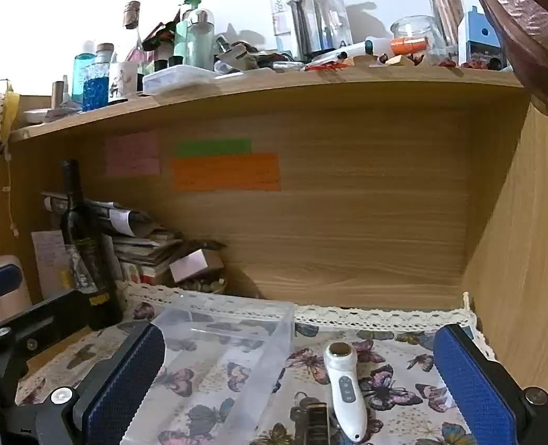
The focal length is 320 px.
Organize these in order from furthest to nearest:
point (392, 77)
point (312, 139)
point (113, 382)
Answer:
point (312, 139)
point (392, 77)
point (113, 382)

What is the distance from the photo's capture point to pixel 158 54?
0.48m

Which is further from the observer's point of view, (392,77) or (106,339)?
(106,339)

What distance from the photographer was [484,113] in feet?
1.18

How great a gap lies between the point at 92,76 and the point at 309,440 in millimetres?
539

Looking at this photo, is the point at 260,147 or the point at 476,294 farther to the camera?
the point at 260,147

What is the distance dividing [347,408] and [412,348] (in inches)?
6.44

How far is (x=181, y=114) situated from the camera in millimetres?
434

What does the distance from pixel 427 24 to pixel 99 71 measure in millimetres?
457

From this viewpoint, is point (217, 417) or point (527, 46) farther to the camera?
point (217, 417)

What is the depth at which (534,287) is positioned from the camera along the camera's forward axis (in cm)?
23.1

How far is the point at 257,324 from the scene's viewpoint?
477mm

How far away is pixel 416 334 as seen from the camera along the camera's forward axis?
420 millimetres

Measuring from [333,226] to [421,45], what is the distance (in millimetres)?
325

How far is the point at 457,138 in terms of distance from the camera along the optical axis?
438 millimetres

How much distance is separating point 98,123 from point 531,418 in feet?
1.63

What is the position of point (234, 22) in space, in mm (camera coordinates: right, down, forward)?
(-79, -369, 512)

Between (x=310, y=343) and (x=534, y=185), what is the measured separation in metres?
0.35

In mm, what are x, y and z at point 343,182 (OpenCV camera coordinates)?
(111, -65, 511)

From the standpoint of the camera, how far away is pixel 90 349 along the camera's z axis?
0.42m

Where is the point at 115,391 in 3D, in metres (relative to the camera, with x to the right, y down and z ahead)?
(-0.045, 0.046, 0.072)

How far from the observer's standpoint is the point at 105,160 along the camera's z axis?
0.63 m

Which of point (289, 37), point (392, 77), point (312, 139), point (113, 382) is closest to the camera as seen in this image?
point (113, 382)
